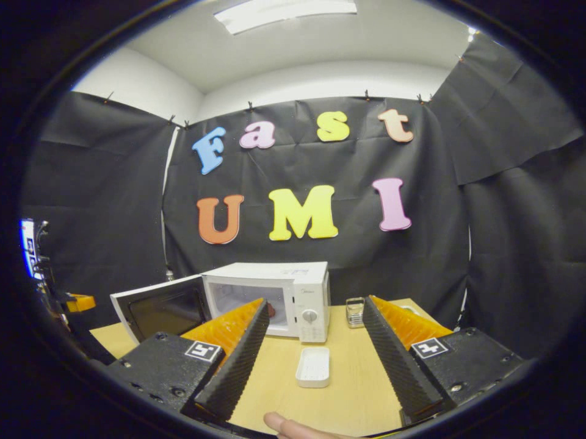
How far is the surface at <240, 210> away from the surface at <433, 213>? Approximately 1053 mm.
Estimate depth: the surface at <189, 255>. Approximately 1046 mm.
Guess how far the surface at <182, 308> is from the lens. Approximately 496 mm.
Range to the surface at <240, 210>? Approximately 1065 mm.
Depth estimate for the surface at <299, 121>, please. Approximately 1098 mm.
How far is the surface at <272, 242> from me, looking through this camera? Approximately 1031 mm.
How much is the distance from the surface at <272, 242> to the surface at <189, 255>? Approximately 529 mm.
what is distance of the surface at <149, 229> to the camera Approximately 977 mm.
